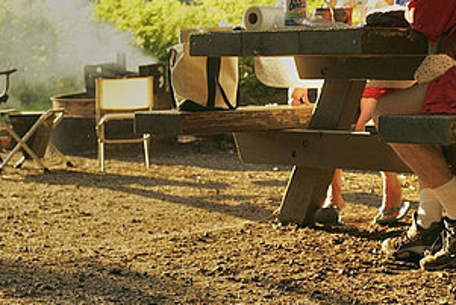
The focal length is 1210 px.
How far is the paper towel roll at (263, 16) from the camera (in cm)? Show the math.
Edge pixels: (242, 18), (283, 18)
True size ≈ 15.0 cm
Apparent size = 283 − 242 = 41 px
Distance = focal length × true size / apparent size = 1210 × 15.0 / 41 = 442.7 cm
